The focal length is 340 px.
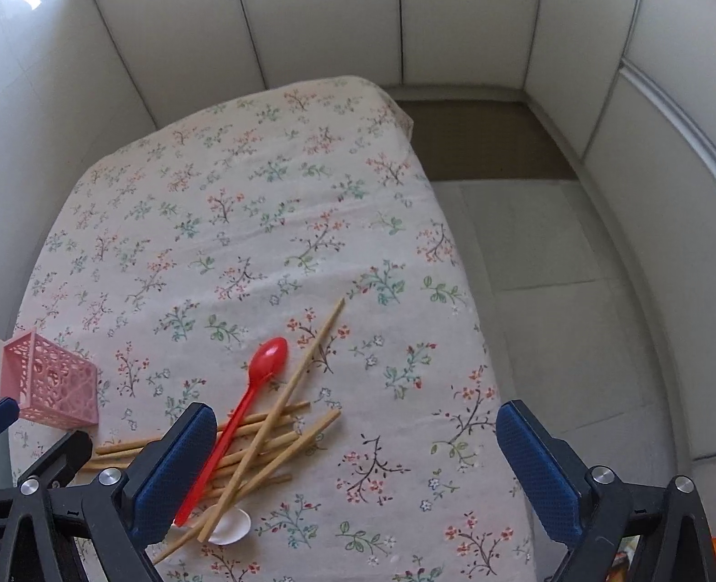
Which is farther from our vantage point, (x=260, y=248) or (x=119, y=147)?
(x=119, y=147)

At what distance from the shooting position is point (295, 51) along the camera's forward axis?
0.741 m

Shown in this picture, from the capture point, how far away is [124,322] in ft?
0.999

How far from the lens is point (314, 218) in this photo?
0.346 metres

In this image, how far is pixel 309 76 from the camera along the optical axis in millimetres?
818

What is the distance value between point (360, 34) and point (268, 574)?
41.20 inches

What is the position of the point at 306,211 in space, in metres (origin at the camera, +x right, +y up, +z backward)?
(-0.054, 0.084, -0.351)

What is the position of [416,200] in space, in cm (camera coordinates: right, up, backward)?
(6.1, 9.5, -34.3)

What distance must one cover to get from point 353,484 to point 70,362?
293 millimetres

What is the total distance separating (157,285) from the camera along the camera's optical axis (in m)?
0.328

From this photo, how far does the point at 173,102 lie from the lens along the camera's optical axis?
0.811 m

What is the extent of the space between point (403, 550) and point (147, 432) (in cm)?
24.2

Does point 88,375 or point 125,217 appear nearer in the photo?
point 88,375

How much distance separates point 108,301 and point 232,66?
30.24 inches

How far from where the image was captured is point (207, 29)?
2.066ft

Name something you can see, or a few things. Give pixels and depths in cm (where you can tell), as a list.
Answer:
- holder [52, 383]
- tiled floor [562, 293]: 61.5 cm
- chopsticks [270, 445]: 23.4 cm
- brown mat [484, 138]: 84.9 cm

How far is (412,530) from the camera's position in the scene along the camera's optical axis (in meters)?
0.202

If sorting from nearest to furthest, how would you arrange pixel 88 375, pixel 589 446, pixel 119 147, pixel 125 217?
pixel 88 375
pixel 125 217
pixel 589 446
pixel 119 147
